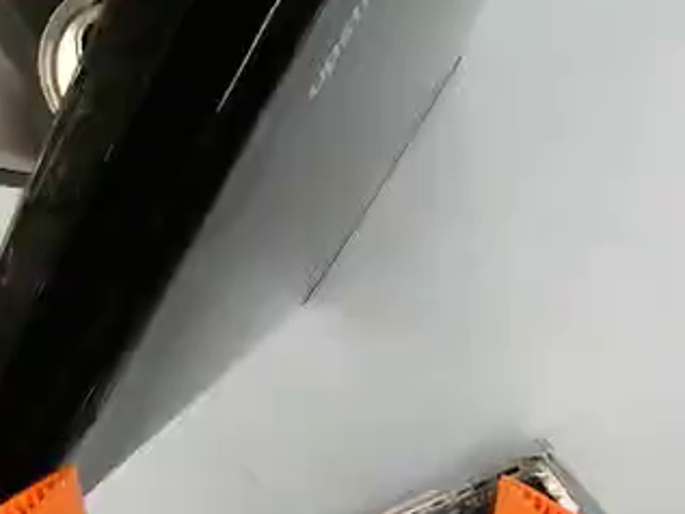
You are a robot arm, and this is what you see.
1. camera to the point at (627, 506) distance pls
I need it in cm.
approximately 88.7 cm
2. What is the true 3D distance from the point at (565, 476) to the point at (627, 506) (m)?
approximately 0.254 m
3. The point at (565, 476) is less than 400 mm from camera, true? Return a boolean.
false
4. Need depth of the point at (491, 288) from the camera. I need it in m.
approximately 0.902 m
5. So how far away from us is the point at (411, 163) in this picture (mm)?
approximately 908 mm
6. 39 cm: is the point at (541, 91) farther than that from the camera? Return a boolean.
true
